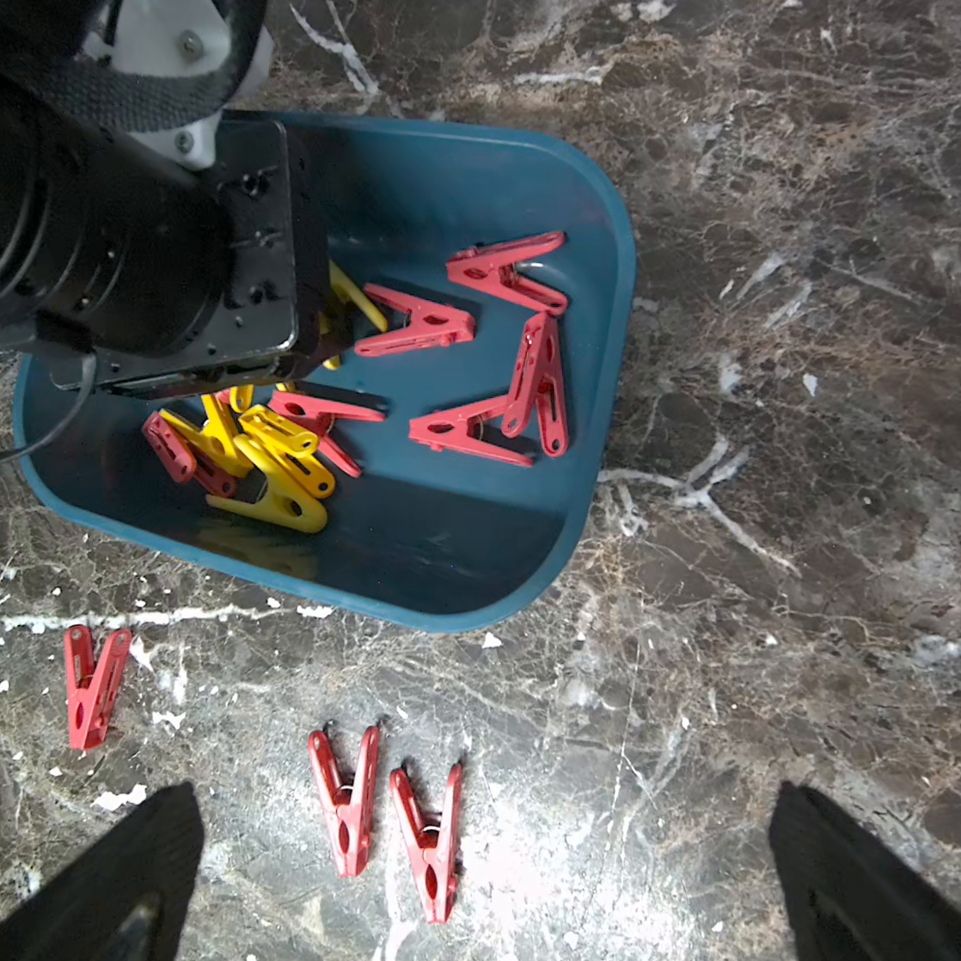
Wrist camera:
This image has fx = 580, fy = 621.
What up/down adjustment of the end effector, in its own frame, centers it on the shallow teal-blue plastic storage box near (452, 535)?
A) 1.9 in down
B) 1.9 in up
A

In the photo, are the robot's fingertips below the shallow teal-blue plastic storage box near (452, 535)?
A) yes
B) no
A

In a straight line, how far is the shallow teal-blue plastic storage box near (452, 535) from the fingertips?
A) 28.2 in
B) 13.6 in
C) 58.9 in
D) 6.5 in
D

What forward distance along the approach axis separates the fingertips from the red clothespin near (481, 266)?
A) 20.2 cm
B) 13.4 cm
A

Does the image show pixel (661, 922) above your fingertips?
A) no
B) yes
A

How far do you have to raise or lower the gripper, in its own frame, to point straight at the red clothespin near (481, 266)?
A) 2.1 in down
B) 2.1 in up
B

